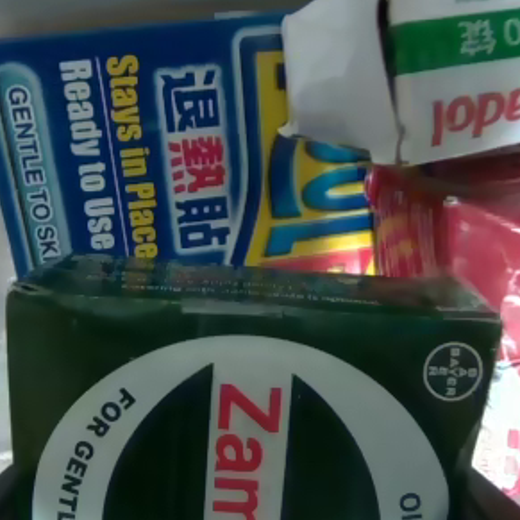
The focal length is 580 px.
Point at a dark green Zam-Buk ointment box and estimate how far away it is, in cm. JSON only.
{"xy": [247, 401], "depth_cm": 6.8}
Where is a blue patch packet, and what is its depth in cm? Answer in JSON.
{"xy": [149, 168], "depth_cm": 11.4}
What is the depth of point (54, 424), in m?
0.070
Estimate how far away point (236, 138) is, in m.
0.114
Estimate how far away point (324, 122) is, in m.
0.098
